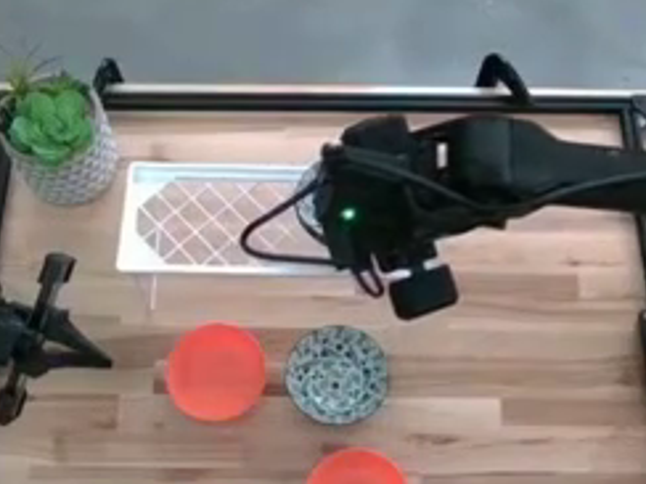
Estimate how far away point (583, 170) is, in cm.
63.0
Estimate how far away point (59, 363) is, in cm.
86.9
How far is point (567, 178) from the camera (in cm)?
62.5
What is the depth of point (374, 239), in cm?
74.6
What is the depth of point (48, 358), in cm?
86.2
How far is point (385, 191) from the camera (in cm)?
66.0
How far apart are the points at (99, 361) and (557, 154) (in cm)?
50.9
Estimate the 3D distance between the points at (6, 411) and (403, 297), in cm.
41.6
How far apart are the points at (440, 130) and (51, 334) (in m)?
0.451
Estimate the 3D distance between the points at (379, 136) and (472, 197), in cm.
18.6
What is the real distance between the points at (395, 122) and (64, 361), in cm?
41.5
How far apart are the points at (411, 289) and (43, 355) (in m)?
0.379
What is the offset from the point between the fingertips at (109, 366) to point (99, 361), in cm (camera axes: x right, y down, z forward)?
-0.9, -0.7, -0.7
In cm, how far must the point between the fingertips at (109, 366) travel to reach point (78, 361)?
3.3
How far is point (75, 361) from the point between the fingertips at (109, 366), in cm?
3.6
